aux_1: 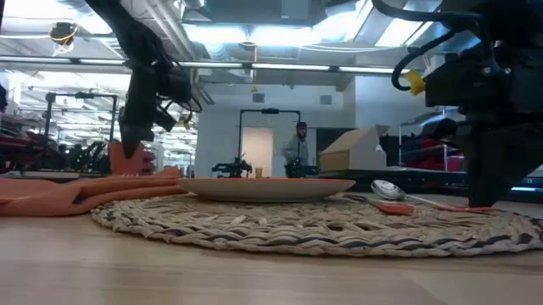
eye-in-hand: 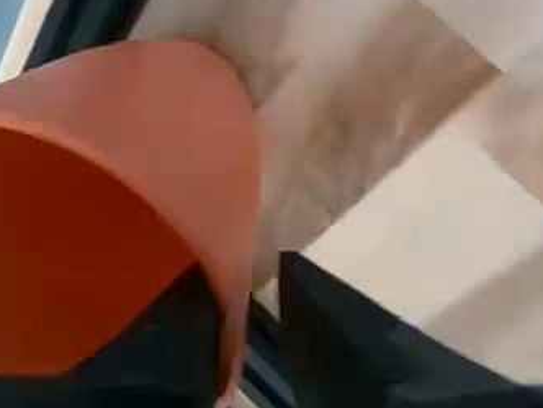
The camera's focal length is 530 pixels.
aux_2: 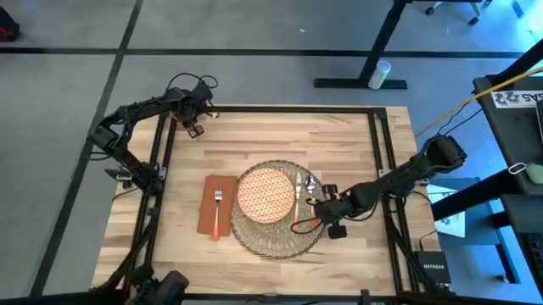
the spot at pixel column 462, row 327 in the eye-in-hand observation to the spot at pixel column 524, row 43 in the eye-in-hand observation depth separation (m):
0.033
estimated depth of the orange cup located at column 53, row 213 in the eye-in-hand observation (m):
0.139
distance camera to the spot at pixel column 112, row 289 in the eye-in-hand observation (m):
0.138
